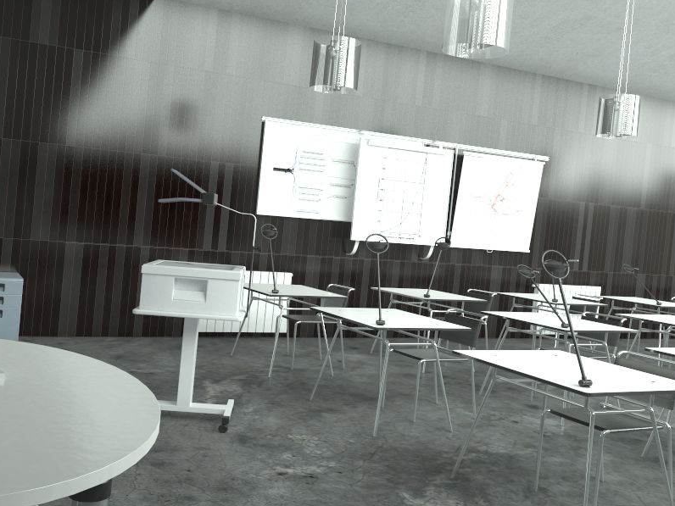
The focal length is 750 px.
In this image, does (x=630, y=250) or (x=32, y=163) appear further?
(x=630, y=250)

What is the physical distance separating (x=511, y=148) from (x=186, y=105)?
4032 millimetres

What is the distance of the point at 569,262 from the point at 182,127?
206 inches

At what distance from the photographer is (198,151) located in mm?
7296

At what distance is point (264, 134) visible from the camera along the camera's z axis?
7.56 meters

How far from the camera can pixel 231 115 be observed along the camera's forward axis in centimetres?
743

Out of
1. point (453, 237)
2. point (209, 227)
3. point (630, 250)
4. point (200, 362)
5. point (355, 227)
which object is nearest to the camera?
point (200, 362)

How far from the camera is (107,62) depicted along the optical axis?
685cm

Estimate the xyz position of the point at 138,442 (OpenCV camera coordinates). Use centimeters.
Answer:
(-42, 40, 159)

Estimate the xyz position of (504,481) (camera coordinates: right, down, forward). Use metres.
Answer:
(0.85, 1.16, 3.89)

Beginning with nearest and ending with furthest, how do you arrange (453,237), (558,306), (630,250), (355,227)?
1. (355,227)
2. (453,237)
3. (558,306)
4. (630,250)

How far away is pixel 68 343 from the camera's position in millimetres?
6550

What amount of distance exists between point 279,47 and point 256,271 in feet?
7.58

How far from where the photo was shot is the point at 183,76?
7.19 metres

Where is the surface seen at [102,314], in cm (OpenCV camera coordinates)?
(-221, 57, 699)

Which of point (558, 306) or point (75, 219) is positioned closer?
point (75, 219)

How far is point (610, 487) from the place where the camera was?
3.95 m

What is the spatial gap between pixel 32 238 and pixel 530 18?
545 cm

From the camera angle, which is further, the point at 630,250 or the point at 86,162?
the point at 630,250

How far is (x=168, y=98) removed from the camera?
7.13 meters

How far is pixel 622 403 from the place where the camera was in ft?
19.8

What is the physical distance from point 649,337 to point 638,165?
2356 mm

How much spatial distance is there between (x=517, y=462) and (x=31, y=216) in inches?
184
